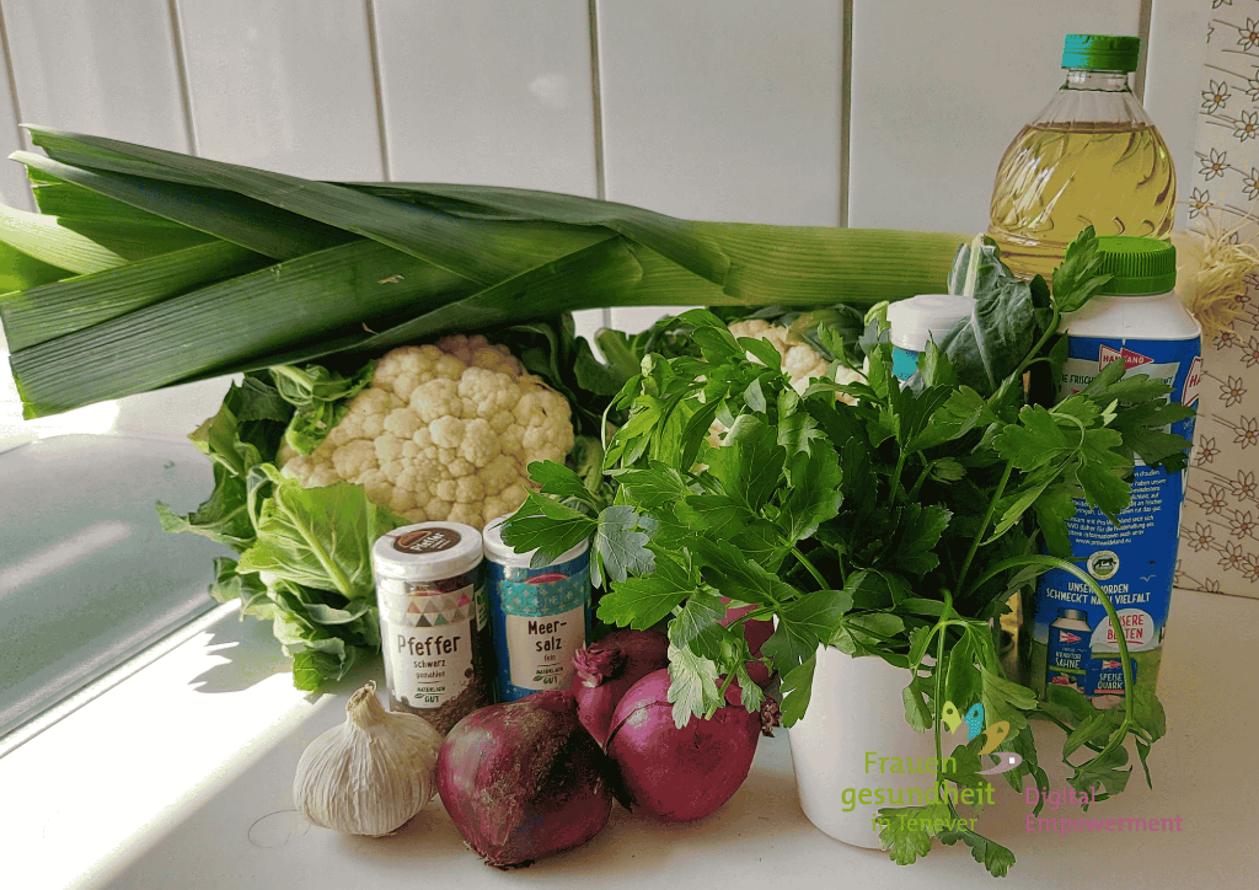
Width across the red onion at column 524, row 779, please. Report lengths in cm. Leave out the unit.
7.1
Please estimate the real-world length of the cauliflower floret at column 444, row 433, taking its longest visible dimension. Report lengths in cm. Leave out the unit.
15.8
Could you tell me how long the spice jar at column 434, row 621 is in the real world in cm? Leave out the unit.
9.9
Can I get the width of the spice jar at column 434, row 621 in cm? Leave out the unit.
5.0
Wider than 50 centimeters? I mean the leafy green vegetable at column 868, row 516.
No
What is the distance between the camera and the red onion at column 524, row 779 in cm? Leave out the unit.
62.4
